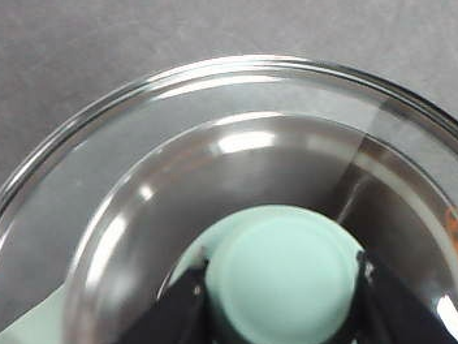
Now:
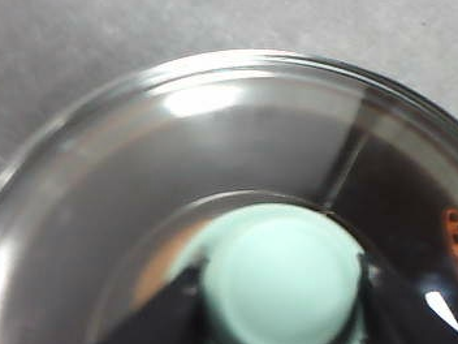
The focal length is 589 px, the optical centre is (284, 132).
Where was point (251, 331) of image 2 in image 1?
moved
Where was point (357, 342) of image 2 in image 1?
moved
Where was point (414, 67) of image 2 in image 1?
hidden
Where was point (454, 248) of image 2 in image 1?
moved
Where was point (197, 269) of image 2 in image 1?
on the gripper
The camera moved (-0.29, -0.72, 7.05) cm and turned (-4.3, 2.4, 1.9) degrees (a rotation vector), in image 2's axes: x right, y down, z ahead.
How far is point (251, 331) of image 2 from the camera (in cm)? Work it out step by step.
In image 1: it moved, so can't triangulate
Depth ≈ 10.3 cm
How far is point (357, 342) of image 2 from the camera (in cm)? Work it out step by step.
In image 1: it moved, so can't triangulate
Depth ≈ 11.5 cm
